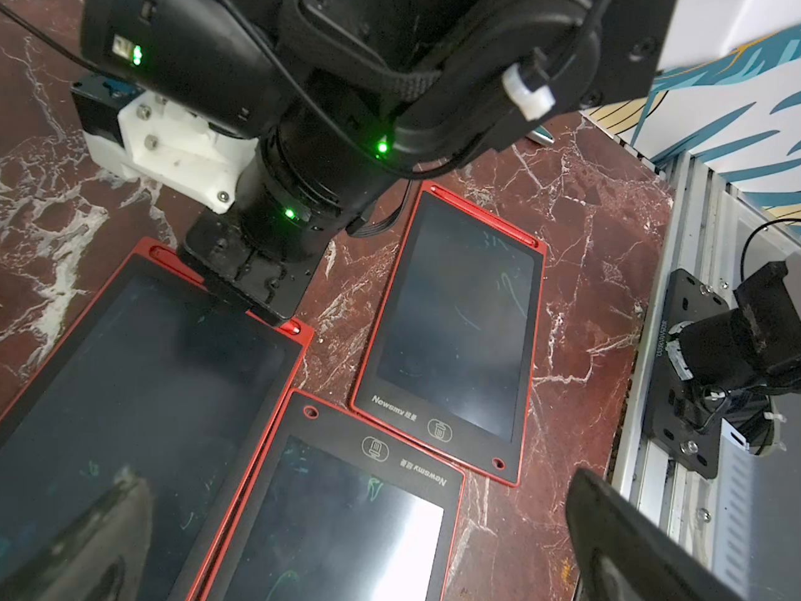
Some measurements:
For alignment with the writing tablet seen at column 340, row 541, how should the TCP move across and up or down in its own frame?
0.011 metres to the left / 0.191 metres down
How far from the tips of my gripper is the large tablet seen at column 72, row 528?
around 0.055 metres
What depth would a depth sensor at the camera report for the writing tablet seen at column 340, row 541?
around 0.270 metres
